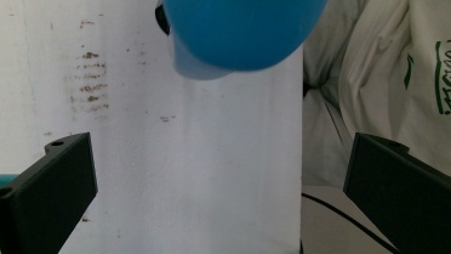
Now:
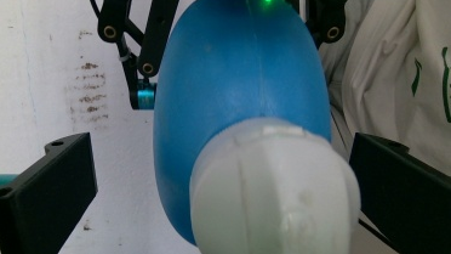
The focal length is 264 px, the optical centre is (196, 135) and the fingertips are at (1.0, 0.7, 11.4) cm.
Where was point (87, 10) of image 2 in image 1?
out of view
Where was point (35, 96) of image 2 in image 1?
[35, 85]
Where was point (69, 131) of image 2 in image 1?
[69, 122]
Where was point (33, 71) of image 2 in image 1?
[33, 59]
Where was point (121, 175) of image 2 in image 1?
[121, 166]
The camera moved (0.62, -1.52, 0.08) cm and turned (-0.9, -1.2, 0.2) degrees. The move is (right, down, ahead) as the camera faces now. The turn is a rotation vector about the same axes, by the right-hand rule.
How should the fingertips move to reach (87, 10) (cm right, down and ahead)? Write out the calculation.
In image 1: out of view, so can't triangulate
Depth by eye ≈ 27.2 cm
Right of the camera = (x - centre x) × depth / focal length = (87 - 196) × 27.2 / 264 = -11.2 cm
Down from the camera = (y - centre y) × depth / focal length = (10 - 135) × 27.2 / 264 = -12.9 cm
Offset = (right, down, depth) - fingertips = (-11.2, -12.9, 27.2) - (1.0, 0.7, 11.4) = (-12.2, -13.6, 15.8) cm
Between the fingers? no
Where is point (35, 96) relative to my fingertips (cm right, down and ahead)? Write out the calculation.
In image 1: (35, 85)
Lens distortion: small
Corrected for the turn = (35, 85) rotated by (0.9, 1.2, -0.2) degrees = (42, 82)
Shift in y = 82 - 96 = -14 px
Pixels from centre = 82 - 135 = -53 px
Depth = (focal length × move down - pixels from centre × move ahead) / shift = (264 × (-1.52) - (-53) × 0.08) / (-14) = (-401.28 - (-4.24)) / (-14) = -397.04 / (-14) = 28.4 cm
Right of the camera ≈ -17.5 cm
Down from the camera ≈ -4.3 cm
Offset = (right, down, depth) - fingertips = (-17.5, -4.3, 28.4) - (1.0, 0.7, 11.4) = (-18.5, -5.0, 17.0) cm
Between the fingers? no
